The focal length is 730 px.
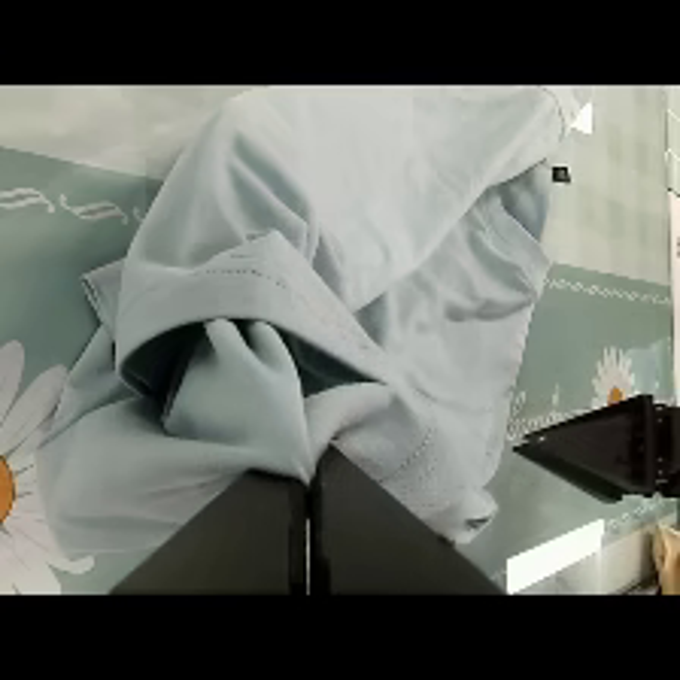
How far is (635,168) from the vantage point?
0.766m

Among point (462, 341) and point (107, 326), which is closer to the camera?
point (107, 326)

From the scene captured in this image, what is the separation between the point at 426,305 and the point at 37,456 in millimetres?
271

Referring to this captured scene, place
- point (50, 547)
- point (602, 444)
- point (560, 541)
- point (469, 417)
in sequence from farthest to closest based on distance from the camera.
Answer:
point (560, 541) > point (469, 417) > point (602, 444) > point (50, 547)

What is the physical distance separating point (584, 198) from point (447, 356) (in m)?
0.279

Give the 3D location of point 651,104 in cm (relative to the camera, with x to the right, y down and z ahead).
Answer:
(36.8, -27.3, 80.5)

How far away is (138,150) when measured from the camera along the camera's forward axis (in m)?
0.328

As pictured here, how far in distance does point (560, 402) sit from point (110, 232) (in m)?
0.435

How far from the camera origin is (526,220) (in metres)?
0.572

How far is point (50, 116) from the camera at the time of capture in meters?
0.298

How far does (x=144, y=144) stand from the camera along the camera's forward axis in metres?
0.330

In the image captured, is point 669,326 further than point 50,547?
Yes

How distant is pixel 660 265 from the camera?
806 millimetres

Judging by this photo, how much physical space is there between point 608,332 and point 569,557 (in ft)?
0.716

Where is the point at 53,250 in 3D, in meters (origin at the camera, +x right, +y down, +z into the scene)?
(-0.107, -0.041, 0.295)

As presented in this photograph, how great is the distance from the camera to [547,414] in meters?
0.602

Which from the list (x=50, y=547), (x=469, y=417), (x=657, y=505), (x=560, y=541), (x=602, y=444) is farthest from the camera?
(x=657, y=505)

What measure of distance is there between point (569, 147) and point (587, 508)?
323 millimetres

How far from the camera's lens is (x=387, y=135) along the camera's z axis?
1.437 ft

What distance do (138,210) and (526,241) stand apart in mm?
338

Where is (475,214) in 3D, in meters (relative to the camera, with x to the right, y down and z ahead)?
(0.113, -0.099, 0.523)

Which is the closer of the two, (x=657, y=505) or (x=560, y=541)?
(x=560, y=541)

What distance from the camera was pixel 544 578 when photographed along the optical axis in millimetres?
584
